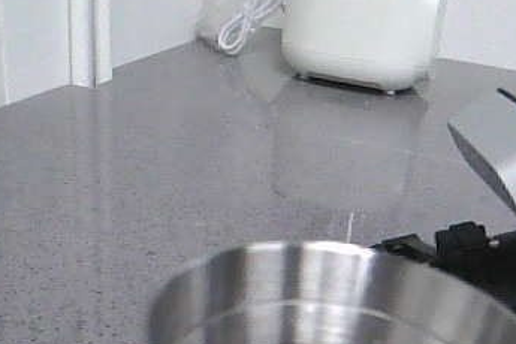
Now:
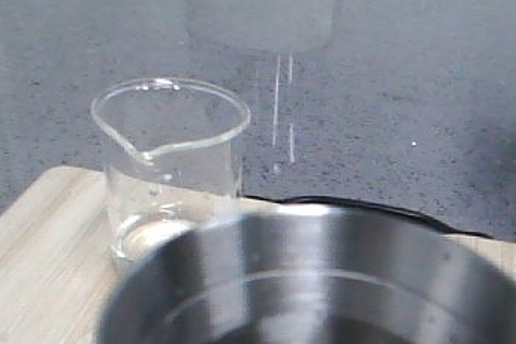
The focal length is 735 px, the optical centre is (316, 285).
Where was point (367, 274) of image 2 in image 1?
moved
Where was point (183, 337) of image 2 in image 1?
moved
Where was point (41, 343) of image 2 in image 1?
out of view
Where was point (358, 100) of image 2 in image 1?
hidden
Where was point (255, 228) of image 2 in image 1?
moved
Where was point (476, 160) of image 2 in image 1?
out of view
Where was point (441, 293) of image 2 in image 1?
moved
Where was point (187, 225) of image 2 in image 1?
out of view
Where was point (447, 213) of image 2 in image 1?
out of view
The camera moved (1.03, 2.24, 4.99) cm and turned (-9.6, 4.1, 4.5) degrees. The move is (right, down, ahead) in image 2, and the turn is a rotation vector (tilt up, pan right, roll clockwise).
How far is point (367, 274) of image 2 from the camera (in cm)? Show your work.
In image 1: it moved, so can't triangulate
Depth ≈ 10.0 cm
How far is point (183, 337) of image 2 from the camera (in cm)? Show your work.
In image 1: it moved, so can't triangulate
Depth ≈ 9.5 cm
